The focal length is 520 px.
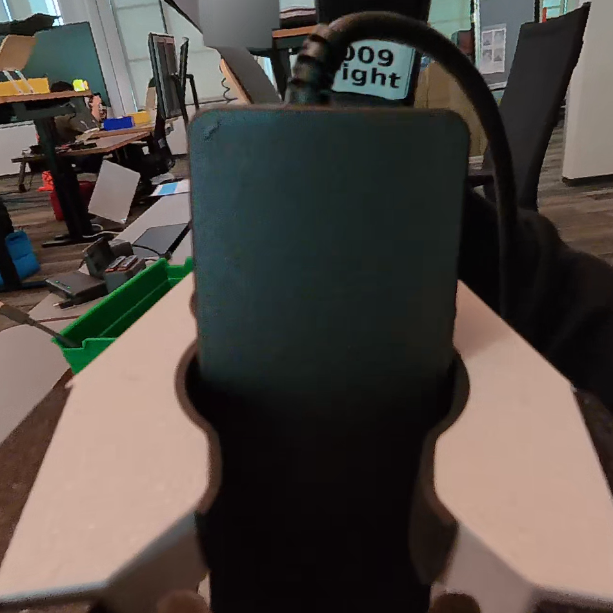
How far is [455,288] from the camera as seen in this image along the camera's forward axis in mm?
89

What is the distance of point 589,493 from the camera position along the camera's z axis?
7.2 centimetres

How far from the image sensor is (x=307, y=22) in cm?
268.3

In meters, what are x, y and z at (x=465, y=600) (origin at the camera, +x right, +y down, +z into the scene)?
(0.019, 0.034, 0.059)

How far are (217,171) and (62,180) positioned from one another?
4512mm

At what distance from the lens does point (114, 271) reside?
31.99 inches

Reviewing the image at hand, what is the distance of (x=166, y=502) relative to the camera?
7.2 centimetres

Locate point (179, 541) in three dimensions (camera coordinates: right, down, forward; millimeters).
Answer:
(-17, 31, 67)

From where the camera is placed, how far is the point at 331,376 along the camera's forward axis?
0.092 meters

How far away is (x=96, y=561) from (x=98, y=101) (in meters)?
5.467

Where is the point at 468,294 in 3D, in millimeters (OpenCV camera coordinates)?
(38, -2, 120)

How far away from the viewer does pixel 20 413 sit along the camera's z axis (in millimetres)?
549

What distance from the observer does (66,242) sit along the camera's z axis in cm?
430.3

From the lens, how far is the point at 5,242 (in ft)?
10.510
